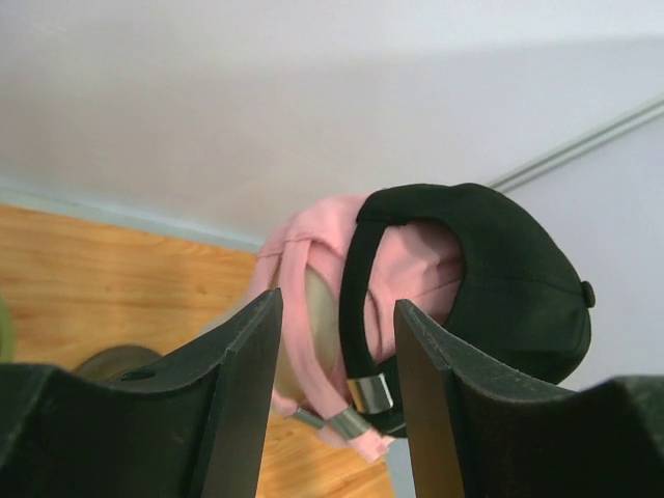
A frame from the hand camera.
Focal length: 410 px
Question: Could you check if pixel (32,201) is closer to the camera than 24 cm?
Answer: No

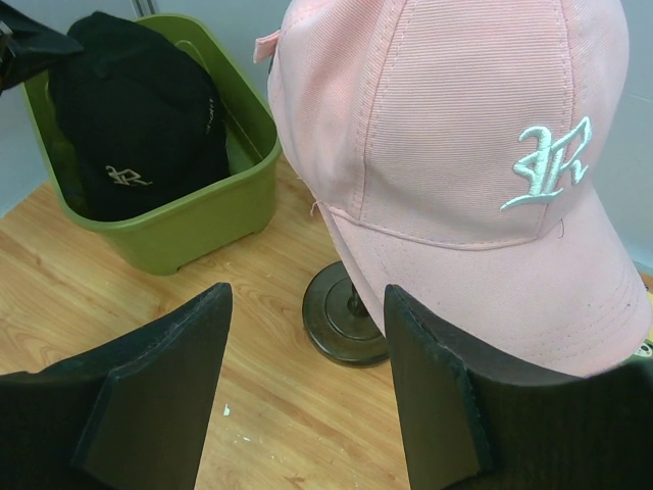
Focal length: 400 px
Question: Could you check if pixel (214,273) is closer to the camera than 40 cm?
Answer: No

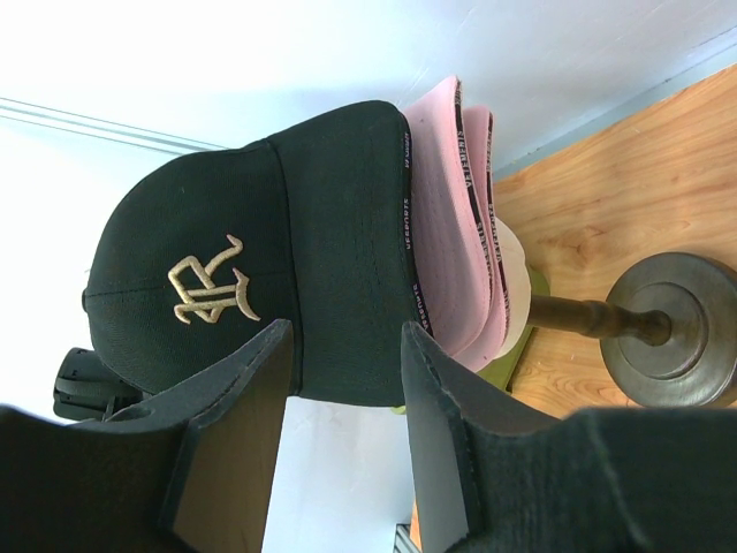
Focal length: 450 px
Question: Could you check if pixel (508,85) is closer to the camera than 100 cm?
Answer: Yes

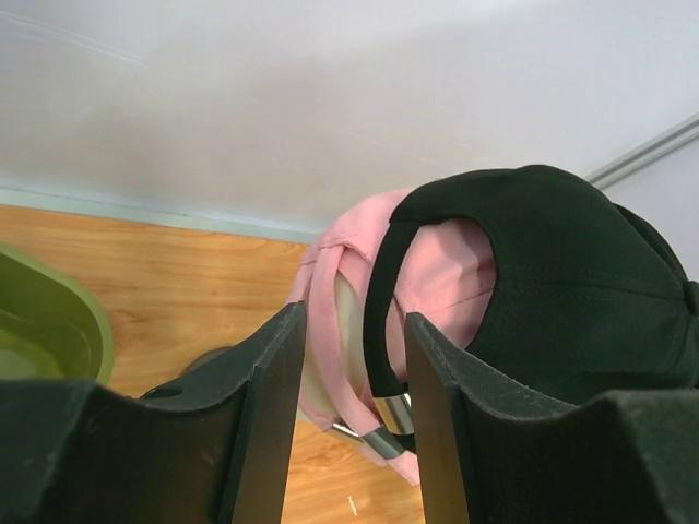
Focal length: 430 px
Question: Could you check if pixel (661,87) is closer to the camera than 31 cm?
Answer: No

